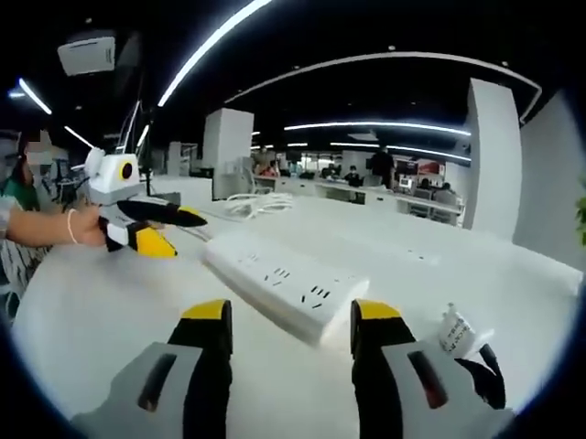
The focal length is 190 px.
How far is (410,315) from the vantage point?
0.16 metres

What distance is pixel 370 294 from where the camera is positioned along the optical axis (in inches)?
7.85

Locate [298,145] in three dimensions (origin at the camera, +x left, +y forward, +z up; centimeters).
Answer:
(-18.6, 507.2, 202.0)

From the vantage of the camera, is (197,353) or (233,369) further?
(233,369)

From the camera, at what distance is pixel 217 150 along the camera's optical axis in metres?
4.28

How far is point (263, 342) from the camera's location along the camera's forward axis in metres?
0.13

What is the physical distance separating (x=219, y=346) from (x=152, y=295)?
0.15 metres

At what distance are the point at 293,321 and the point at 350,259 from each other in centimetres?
18.1

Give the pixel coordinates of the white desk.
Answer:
(82, 302)

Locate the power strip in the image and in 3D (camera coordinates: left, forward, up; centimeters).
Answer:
(286, 283), at (0.5, 16.8, -5.9)

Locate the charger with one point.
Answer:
(455, 333)

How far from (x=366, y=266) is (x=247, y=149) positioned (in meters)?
5.06

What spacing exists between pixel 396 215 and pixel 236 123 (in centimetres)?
485.9

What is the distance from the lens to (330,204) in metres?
0.85

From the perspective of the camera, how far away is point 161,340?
4.11 inches

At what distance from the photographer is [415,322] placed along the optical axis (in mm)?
146

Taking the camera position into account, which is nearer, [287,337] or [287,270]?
[287,337]

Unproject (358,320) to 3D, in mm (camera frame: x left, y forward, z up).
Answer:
(-32, 79, -48)

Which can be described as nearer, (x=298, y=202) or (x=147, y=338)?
(x=147, y=338)

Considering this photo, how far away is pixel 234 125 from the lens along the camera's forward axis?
4.44 m
